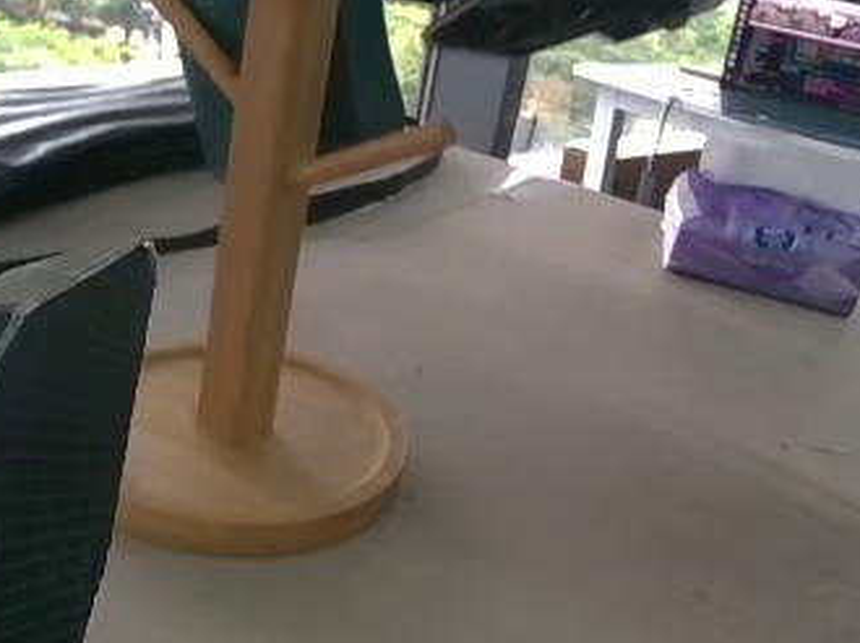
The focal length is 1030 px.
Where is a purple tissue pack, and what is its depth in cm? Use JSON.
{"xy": [767, 243], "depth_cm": 63.8}
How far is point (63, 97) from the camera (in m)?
0.69
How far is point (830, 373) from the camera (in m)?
0.54
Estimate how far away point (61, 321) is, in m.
0.08
